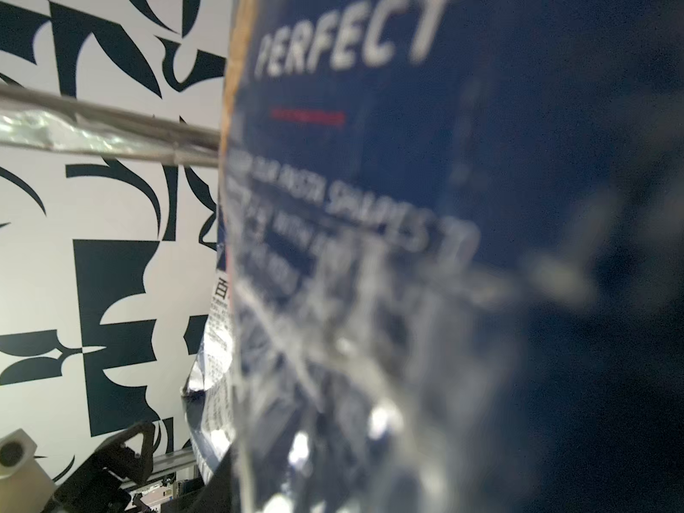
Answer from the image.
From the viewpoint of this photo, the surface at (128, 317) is fifty-five centimetres away.
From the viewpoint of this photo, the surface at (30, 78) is thirty-eight centimetres away.
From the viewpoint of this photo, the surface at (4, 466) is twenty-four centimetres away.
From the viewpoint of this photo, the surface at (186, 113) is fifty centimetres away.
